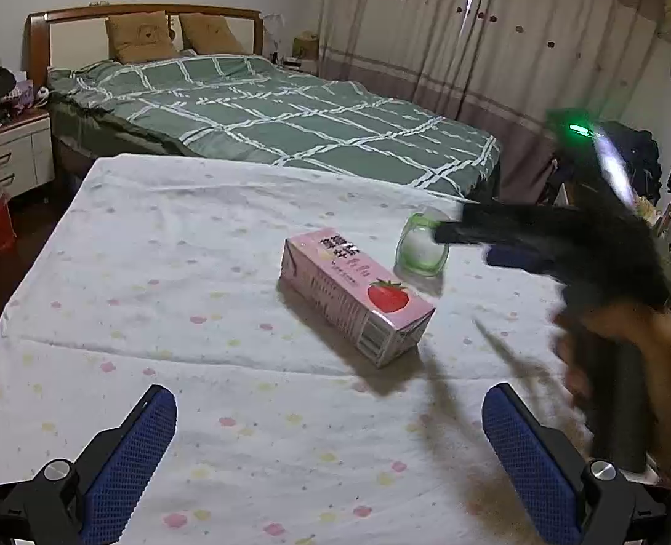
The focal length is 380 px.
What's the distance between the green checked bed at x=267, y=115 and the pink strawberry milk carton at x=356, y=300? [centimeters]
approx. 131.8 centimeters

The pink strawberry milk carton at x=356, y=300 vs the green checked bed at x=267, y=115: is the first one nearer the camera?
yes

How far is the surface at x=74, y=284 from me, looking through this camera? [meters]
approx. 0.254 meters

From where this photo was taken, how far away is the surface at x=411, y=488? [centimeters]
approx. 19.1 centimeters

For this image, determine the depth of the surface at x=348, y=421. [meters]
approx. 0.221 meters

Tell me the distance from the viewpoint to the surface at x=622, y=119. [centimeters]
approx. 220.6 centimeters

